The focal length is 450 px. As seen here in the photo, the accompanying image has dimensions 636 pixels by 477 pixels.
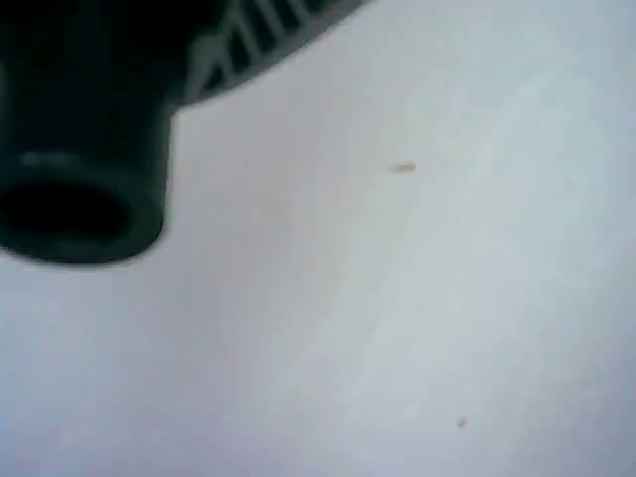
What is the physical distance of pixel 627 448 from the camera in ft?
0.75

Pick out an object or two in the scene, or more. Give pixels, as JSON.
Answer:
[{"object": "sleeve", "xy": [75, 189]}]

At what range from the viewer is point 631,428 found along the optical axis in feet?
0.76
